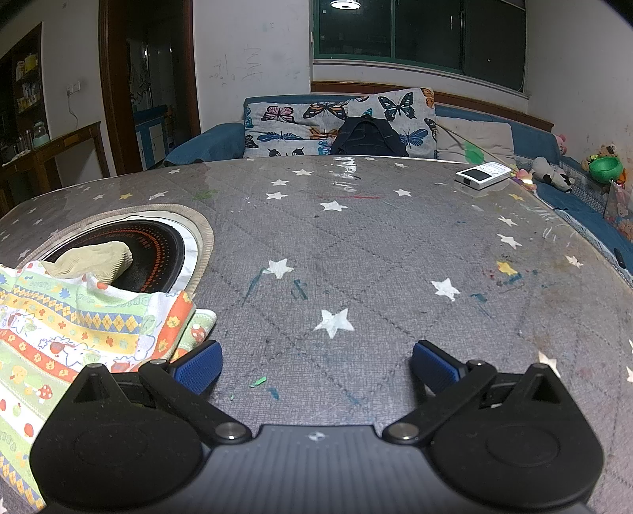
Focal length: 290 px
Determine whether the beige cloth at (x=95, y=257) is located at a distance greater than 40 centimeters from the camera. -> no
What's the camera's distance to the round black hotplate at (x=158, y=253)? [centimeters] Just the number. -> 24.4
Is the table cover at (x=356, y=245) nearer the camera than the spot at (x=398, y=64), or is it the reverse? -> table cover at (x=356, y=245)
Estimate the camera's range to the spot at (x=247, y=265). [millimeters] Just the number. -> 226
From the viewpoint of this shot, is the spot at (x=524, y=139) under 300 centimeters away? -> yes
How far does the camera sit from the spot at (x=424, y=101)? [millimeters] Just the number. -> 1458
